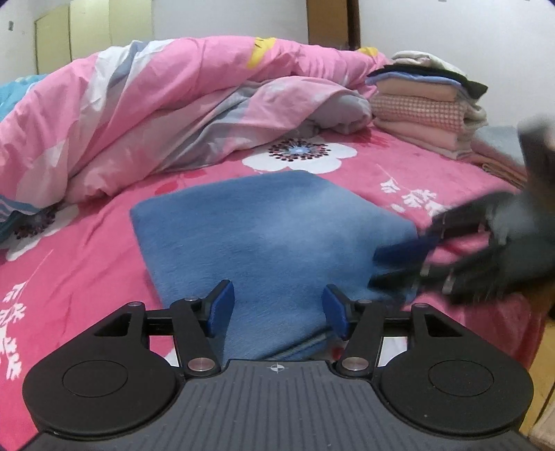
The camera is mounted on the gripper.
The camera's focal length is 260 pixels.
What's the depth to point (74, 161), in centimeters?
about 33.5 cm
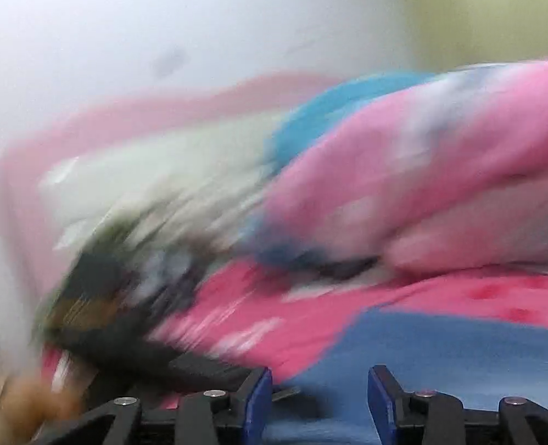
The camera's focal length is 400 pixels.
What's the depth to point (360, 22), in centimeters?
about 196.6 cm
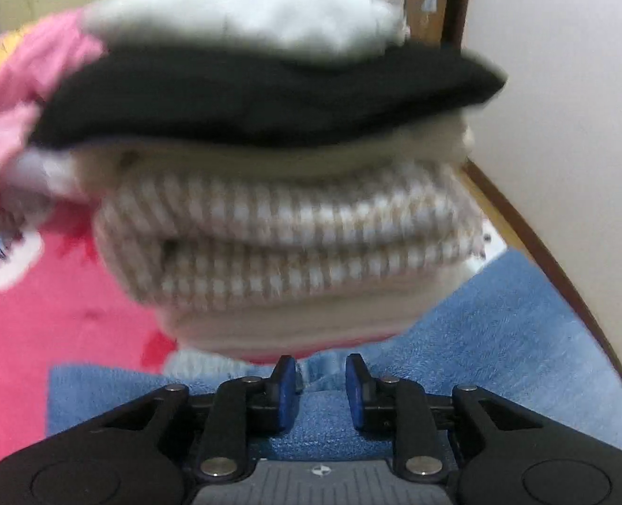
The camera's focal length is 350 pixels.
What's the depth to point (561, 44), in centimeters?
about 80.9 cm
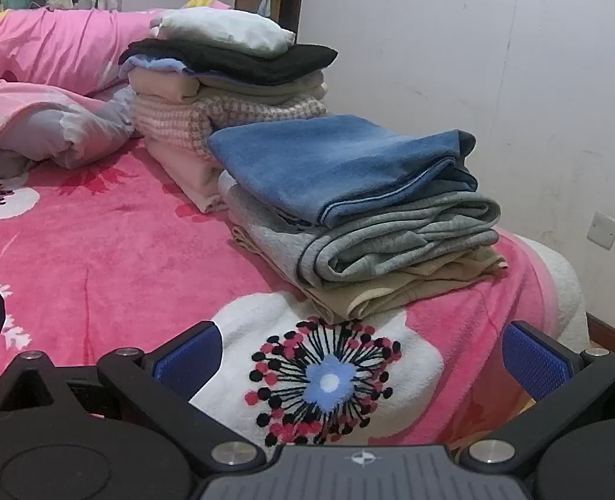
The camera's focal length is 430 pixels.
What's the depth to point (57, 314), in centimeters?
about 35.5 cm
